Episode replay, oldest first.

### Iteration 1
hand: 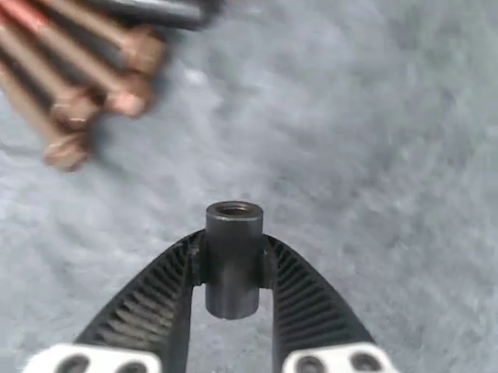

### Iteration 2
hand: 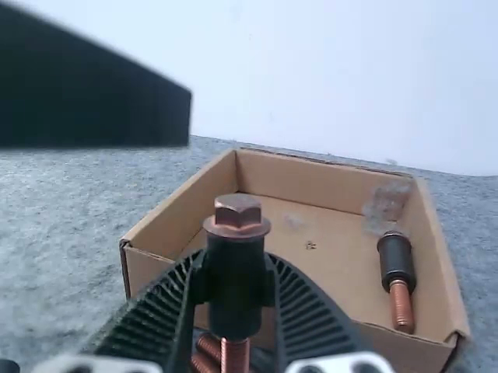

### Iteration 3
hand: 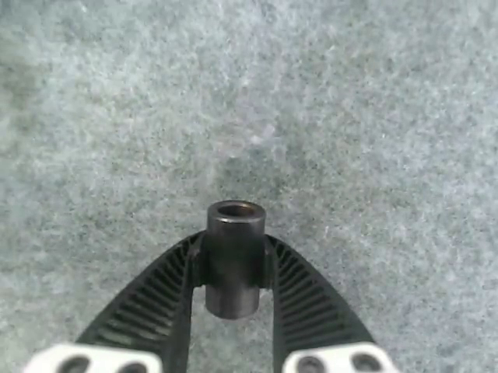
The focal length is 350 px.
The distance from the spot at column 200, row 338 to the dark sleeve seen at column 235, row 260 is 0.05 m.
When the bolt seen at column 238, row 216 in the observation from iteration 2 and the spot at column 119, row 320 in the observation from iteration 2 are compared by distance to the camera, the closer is the spot at column 119, row 320 in the observation from iteration 2.
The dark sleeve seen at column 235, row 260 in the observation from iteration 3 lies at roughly 0.11 m from the camera.
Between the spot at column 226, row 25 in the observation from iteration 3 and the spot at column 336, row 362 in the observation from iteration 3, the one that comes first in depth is the spot at column 336, row 362 in the observation from iteration 3.
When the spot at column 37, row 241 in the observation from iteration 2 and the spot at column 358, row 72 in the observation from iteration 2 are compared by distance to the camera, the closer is the spot at column 37, row 241 in the observation from iteration 2.
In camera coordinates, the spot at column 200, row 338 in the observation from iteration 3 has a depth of 0.14 m.
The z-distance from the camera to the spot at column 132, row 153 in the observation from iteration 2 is 0.40 m.
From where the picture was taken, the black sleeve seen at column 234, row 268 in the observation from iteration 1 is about 0.11 m away.
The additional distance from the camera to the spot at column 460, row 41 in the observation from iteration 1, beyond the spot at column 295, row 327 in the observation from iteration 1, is 0.06 m.
